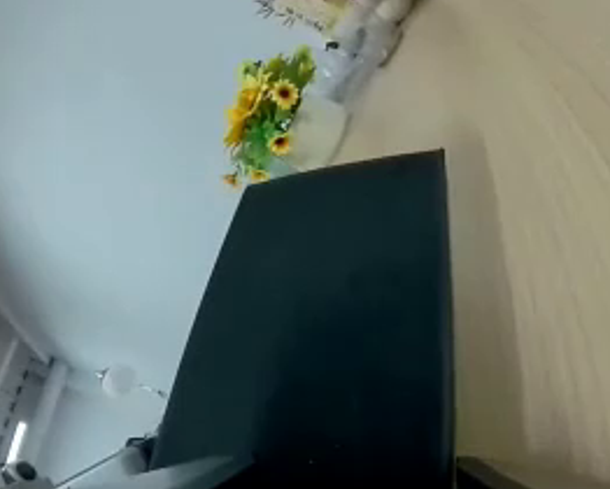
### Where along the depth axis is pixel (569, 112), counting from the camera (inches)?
4.5

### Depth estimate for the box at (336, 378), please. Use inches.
3.9

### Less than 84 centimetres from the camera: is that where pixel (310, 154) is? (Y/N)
Y

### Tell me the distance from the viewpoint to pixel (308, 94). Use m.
0.505

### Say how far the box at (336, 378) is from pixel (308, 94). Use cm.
48.2

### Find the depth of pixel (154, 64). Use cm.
99.9

